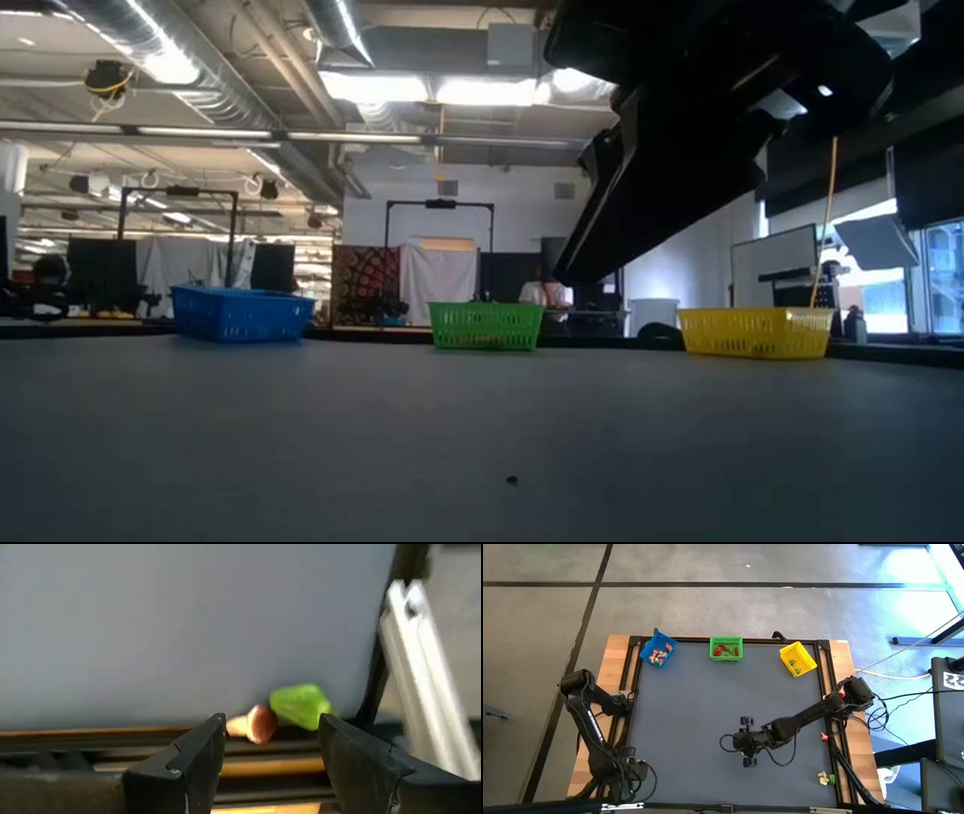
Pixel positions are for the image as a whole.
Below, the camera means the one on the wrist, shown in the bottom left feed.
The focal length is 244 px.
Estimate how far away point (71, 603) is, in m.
0.140
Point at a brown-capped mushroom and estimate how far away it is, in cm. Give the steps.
Position in the image: (254, 724)
Edge pixels: (247, 714), (262, 744)
Size in pixels = sqrt((262 - 247)^2 + (744 - 714)^2) = 34 px
True size: about 2.4 cm
Depth = focal length * true size / size in pixels = 244 * 2.4 / 34 = 17.2 cm
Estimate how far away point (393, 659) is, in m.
0.148
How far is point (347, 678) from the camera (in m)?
0.177
